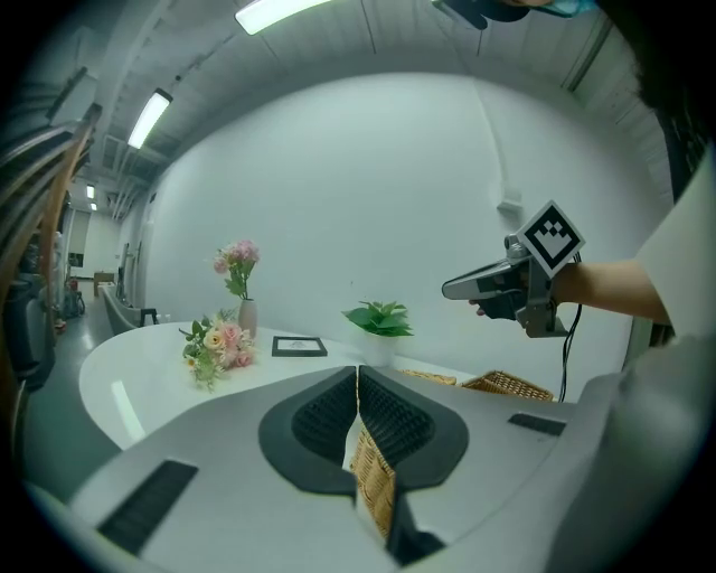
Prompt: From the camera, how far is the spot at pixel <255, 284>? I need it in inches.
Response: 27.2 in.

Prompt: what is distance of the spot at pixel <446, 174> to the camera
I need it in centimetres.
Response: 51.2 cm.

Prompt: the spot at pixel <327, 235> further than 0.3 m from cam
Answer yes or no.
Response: Yes.

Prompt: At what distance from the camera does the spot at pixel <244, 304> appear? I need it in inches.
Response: 17.3 in.

